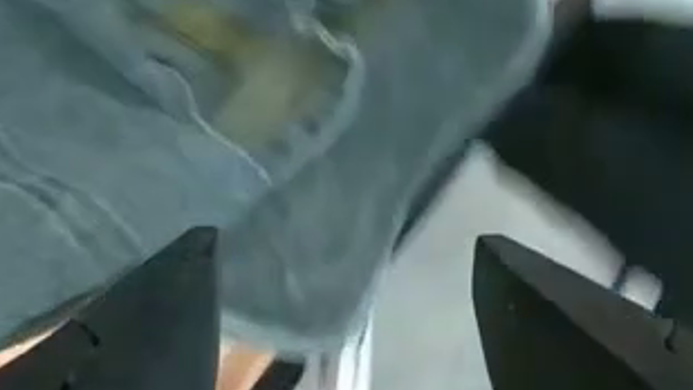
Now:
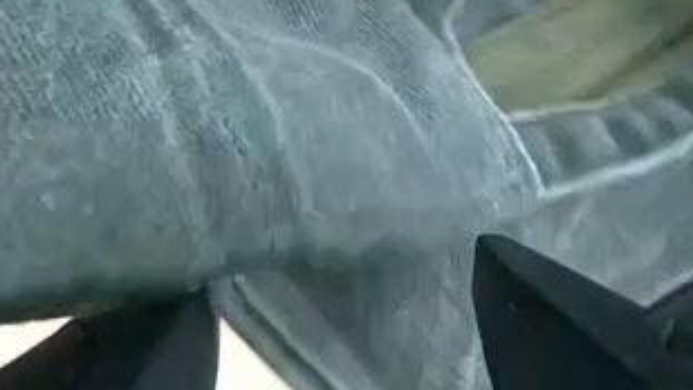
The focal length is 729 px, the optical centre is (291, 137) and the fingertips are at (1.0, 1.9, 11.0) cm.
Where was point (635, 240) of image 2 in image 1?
[376, 168]
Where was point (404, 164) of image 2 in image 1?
[185, 200]
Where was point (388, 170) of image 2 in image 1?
[180, 199]
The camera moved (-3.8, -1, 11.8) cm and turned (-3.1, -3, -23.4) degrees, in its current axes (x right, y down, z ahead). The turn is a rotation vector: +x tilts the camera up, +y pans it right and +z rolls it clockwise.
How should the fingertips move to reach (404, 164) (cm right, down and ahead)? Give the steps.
Match in image 1: (185, 200)
Lens distortion: small
Corrected for the turn = (185, 200) rotated by (3.1, 3, 23.4) degrees = (215, 122)
Shift in x = 215 - 404 = -189 px
Pixels from centre = 215 - 291 = -76 px
Depth = (focal length * move right - pixels from centre * move ahead) / shift = (729 * (-3.8) - (-76) * 11.8) / (-189) = (-2770.2 - (-896.8)) / (-189) = -1873.4 / (-189) = 9.9 cm
Right of the camera = (x - centre x) * depth / focal length = (404 - 291) * 9.9 / 729 = 1.5 cm
Down from the camera = (y - centre y) * depth / focal length = (164 - 137) * 9.9 / 729 = 0.4 cm
From the fingertips = (right, down, depth) - fingertips = (1.5, 0.4, 9.9) - (1.0, 1.9, 11.0) = (0.5, -1.5, -1.1) cm
Between the fingers? no
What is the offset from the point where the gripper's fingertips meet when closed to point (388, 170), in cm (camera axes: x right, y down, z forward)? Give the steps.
Match in image 1: (180, 199)
Lens distortion: small
Corrected for the turn = (180, 199) rotated by (3.1, 3, 23.4) degrees = (210, 119)
Shift in x = 210 - 388 = -178 px
Pixels from centre = 210 - 291 = -81 px
Depth = (focal length * move right - pixels from centre * move ahead) / shift = (729 * (-3.8) - (-81) * 11.8) / (-178) = (-2770.2 - (-955.8)) / (-178) = -1814.4 / (-178) = 10.2 cm
Right of the camera = (x - centre x) * depth / focal length = (388 - 291) * 10.2 / 729 = 1.4 cm
Down from the camera = (y - centre y) * depth / focal length = (170 - 137) * 10.2 / 729 = 0.5 cm
From the fingertips = (right, down, depth) - fingertips = (1.4, 0.5, 10.2) - (1.0, 1.9, 11.0) = (0.4, -1.4, -0.8) cm
Between the fingers? maybe
